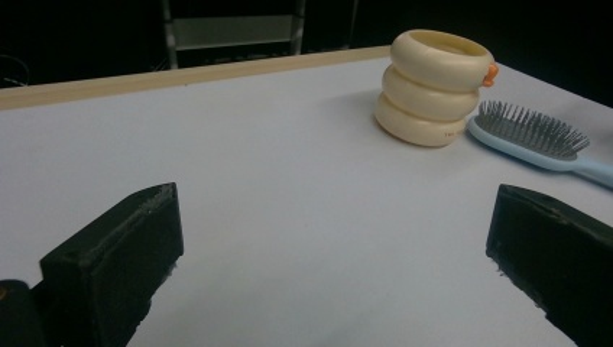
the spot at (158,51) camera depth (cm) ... 150.5
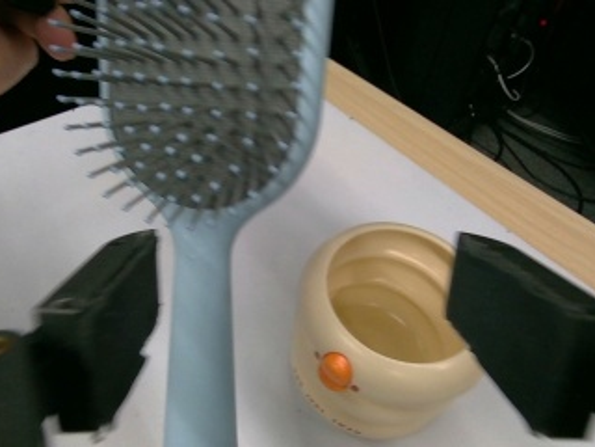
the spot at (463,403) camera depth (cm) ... 27.3
